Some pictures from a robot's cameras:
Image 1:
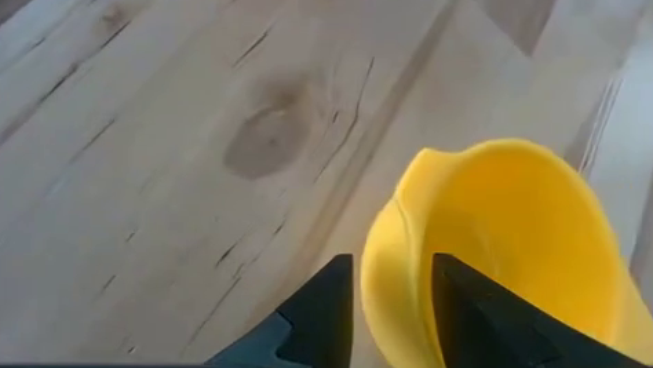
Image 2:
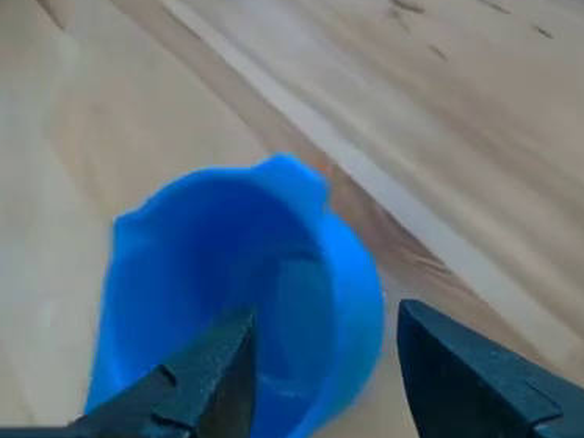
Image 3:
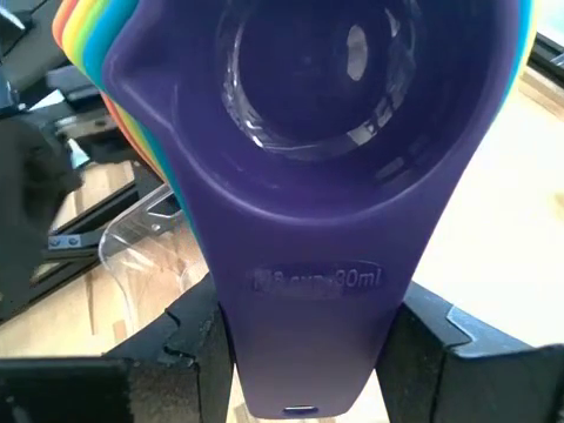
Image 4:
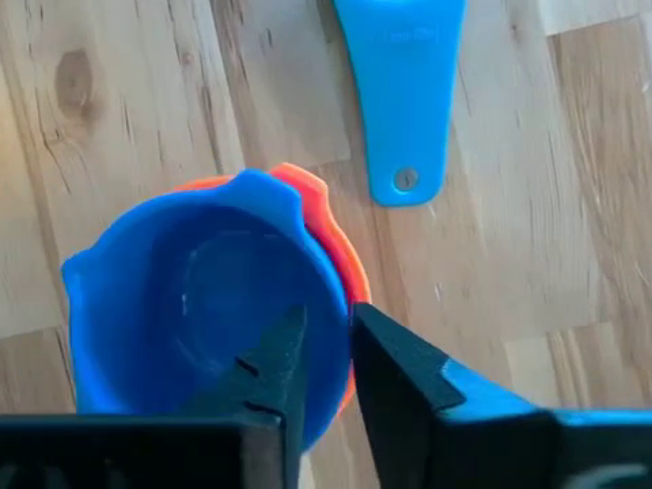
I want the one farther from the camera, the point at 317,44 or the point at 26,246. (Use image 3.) the point at 26,246
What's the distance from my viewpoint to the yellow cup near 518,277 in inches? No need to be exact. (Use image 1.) 5 inches
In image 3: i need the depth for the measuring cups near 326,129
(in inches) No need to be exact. 3 inches
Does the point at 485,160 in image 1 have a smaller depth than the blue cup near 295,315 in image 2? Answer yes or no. yes
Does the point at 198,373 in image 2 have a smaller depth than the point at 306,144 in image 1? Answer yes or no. yes
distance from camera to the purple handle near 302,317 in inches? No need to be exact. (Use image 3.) 3 inches
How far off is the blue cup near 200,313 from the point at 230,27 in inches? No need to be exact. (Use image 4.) 5 inches
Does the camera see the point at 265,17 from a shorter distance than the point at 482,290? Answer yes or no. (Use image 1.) no
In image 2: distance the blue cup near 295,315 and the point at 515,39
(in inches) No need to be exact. 4 inches
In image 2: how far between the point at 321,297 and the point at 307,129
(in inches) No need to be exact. 2 inches
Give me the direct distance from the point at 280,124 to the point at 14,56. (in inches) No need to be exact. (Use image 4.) 5 inches
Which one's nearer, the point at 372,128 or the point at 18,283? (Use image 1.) the point at 18,283
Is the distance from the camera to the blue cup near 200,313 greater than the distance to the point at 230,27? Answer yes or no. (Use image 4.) no
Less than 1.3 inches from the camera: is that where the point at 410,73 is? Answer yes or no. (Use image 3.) no
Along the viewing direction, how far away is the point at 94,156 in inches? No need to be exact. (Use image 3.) 8 inches
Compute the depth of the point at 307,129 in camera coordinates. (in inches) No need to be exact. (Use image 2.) 7 inches
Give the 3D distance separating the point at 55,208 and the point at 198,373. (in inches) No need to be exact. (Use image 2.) 8 inches
